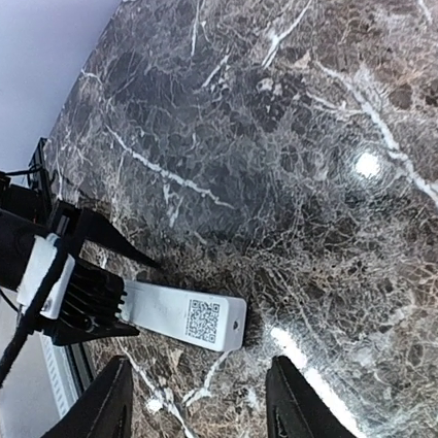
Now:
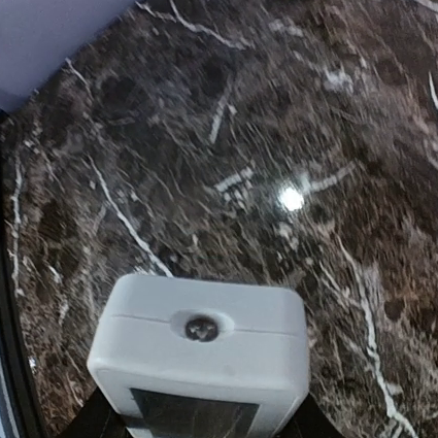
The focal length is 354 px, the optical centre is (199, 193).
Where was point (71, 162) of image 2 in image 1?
[95, 139]
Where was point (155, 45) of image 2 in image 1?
[140, 19]
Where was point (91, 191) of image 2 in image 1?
[111, 150]
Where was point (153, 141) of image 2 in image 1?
[150, 84]
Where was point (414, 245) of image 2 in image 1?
[395, 29]
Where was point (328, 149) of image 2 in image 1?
[286, 3]
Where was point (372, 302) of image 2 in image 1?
[374, 101]
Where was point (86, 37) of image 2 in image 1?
[92, 46]
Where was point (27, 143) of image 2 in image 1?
[62, 148]
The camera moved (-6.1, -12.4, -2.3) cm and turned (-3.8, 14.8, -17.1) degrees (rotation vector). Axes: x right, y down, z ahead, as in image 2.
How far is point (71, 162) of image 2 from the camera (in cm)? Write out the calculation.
Same point in image 1: (95, 139)
Lens distortion: too large to triangulate
Depth: about 45.3 cm
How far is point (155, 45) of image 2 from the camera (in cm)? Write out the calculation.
Same point in image 1: (140, 19)
Lens distortion: too large to triangulate
Depth: about 47.1 cm
